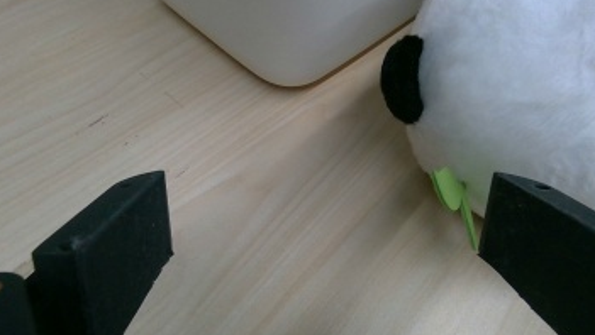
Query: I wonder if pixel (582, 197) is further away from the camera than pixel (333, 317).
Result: No.
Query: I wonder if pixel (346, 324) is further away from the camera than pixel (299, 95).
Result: No.
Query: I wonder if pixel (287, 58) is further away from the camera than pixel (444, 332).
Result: Yes.
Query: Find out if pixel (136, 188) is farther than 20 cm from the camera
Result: No.
